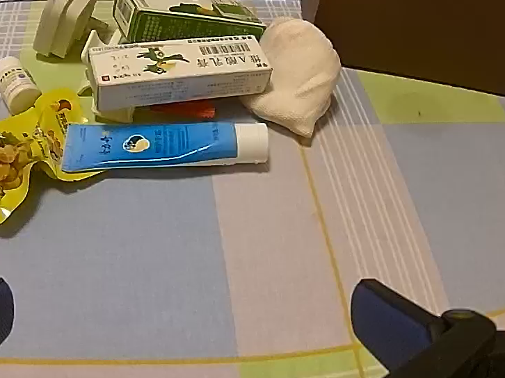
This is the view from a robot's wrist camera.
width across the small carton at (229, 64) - 4.4cm
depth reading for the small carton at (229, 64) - 36.2cm
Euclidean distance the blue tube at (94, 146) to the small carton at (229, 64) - 11.1cm
